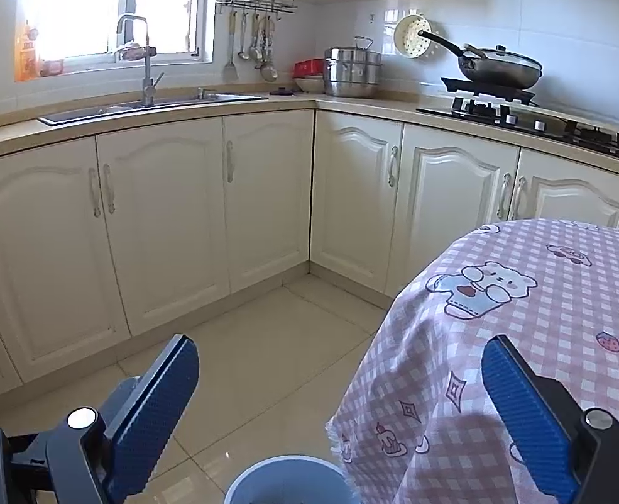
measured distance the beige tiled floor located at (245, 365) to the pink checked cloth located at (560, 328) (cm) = 108.6
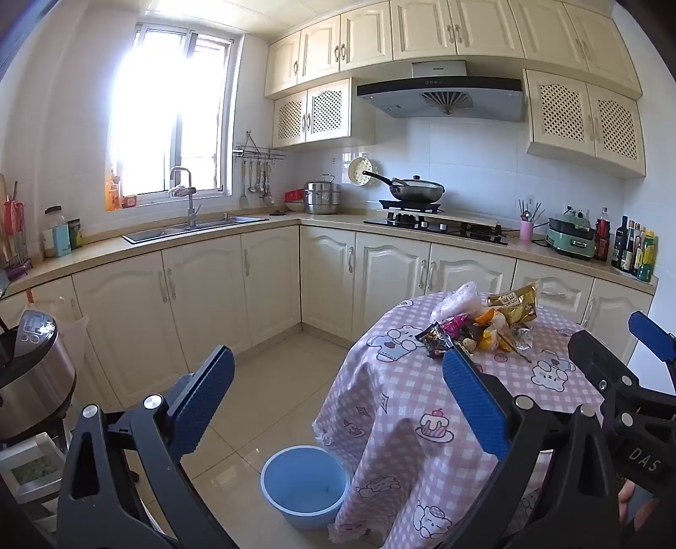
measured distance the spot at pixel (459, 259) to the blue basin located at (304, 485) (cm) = 110.1
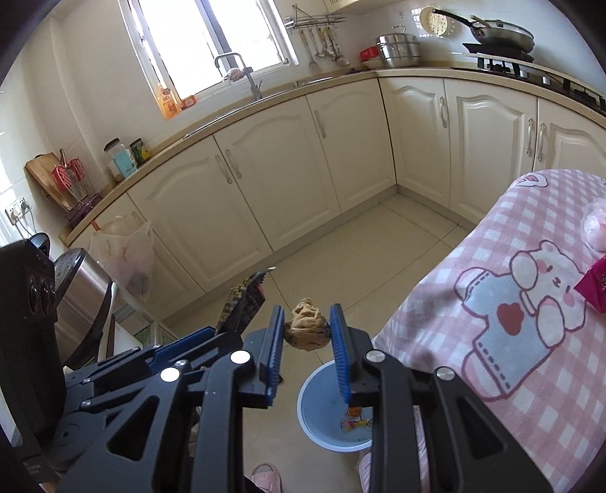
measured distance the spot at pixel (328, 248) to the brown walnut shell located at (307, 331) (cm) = 112.6
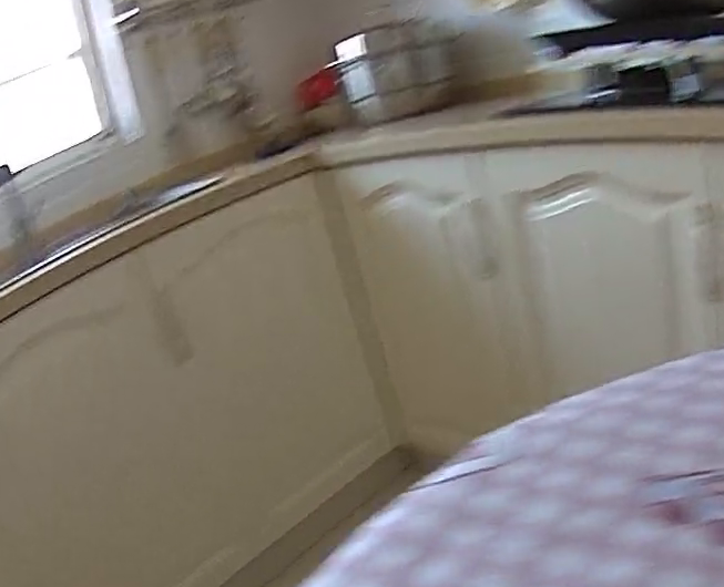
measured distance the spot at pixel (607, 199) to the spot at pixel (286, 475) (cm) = 85.0
